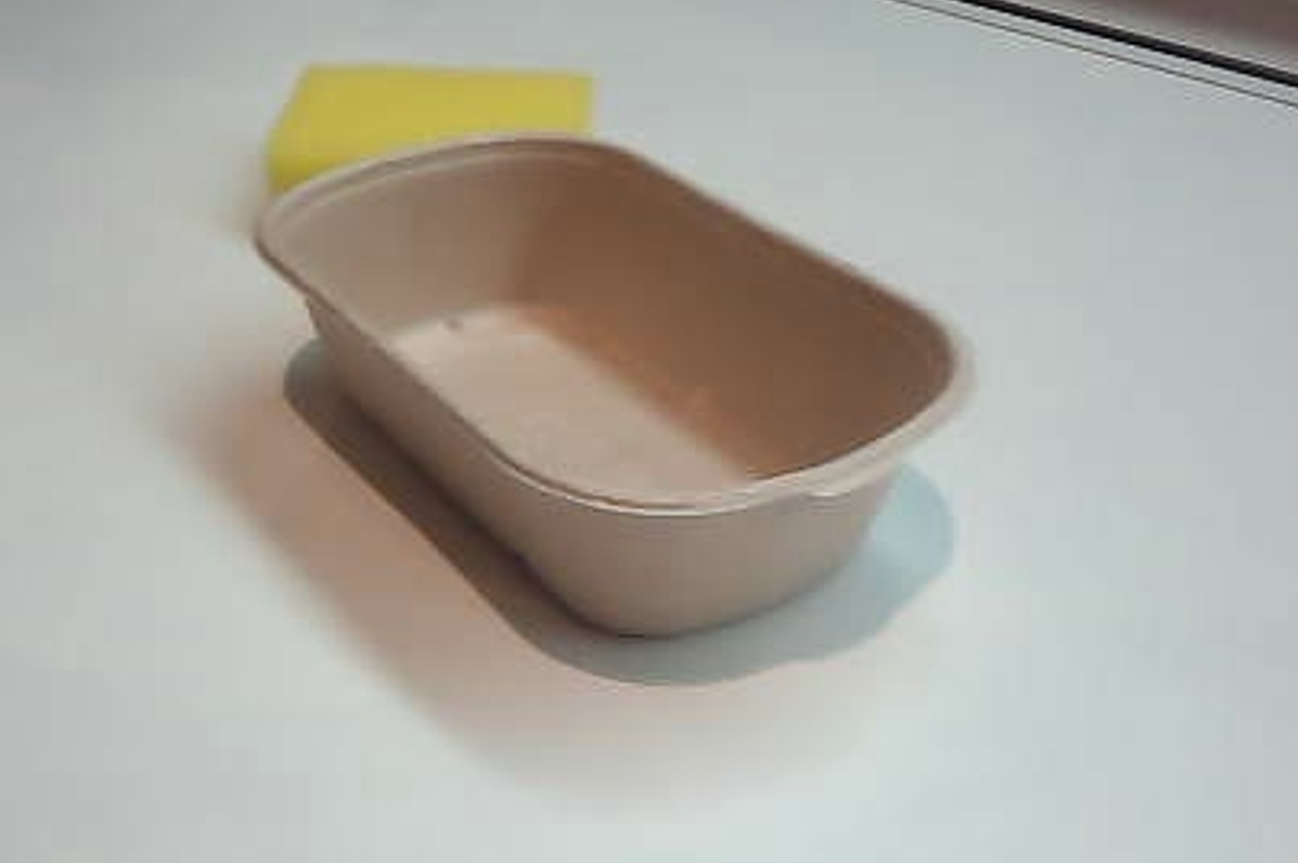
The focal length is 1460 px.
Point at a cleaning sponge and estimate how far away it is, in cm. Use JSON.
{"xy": [346, 114], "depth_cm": 48.4}
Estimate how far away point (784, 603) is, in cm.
32.6
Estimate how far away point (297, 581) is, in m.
0.336
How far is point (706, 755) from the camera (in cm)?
29.0
